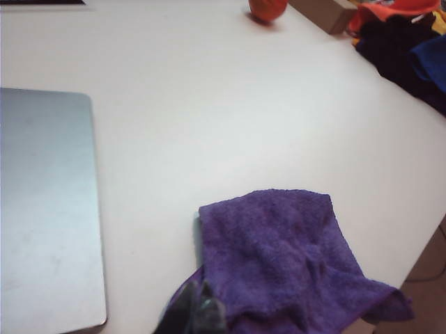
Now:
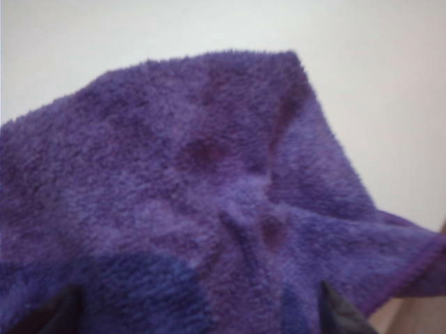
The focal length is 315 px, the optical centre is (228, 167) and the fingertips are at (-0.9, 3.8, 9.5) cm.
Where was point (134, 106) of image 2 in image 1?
[270, 205]
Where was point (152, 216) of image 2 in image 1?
[285, 245]
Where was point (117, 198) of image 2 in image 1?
[269, 236]
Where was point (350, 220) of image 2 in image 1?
[353, 275]
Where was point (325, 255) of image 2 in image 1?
[342, 288]
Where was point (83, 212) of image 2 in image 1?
[255, 240]
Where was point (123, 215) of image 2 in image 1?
[273, 242]
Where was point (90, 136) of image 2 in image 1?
[256, 213]
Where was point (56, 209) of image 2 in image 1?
[237, 241]
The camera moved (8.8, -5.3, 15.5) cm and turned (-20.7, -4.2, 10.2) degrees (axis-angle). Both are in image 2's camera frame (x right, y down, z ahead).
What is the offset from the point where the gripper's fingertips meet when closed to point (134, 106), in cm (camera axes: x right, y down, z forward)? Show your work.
Match in image 1: (270, 205)
Lens distortion: small
With the camera's turn undone = (270, 205) rotated by (20.7, 4.2, -10.2) degrees = (291, 79)
Disparity in x = 291 - 134 = 157 px
Pixels from centre = 291 - 228 = 63 px
Depth = (focal length * move right - pixels from centre * move ahead) / disparity = (315 * 8.8 - 63 * 15.5) / 157 = (2772 - 976.5) / 157 = 1795.5 / 157 = 11.4 cm
Right of the camera = (x - centre x) * depth / focal length = (134 - 228) * 11.4 / 315 = -3.4 cm
Down from the camera = (y - centre y) * depth / focal length = (106 - 167) * 11.4 / 315 = -2.2 cm
Offset = (right, down, depth) - fingertips = (-3.4, -2.2, 11.4) - (-0.9, 3.8, 9.5) = (-2.5, -6.0, 1.9) cm
Is that point where the fingertips would close? no
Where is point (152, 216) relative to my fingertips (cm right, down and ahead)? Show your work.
Match in image 1: (285, 245)
Lens distortion: small
With the camera's turn undone = (285, 245) rotated by (20.7, 4.2, -10.2) degrees = (311, 117)
Disparity in x = 311 - 152 = 159 px
Pixels from centre = 311 - 228 = 83 px
Depth = (focal length * move right - pixels from centre * move ahead) / disparity = (315 * 8.8 - 83 * 15.5) / 159 = (2772 - 1286.5) / 159 = 1485.5 / 159 = 9.3 cm
Right of the camera = (x - centre x) * depth / focal length = (152 - 228) * 9.3 / 315 = -2.2 cm
Down from the camera = (y - centre y) * depth / focal length = (216 - 167) * 9.3 / 315 = 1.4 cm
Offset = (right, down, depth) - fingertips = (-2.2, 1.4, 9.3) - (-0.9, 3.8, 9.5) = (-1.3, -2.4, -0.2) cm
Is that point where the fingertips would close? no
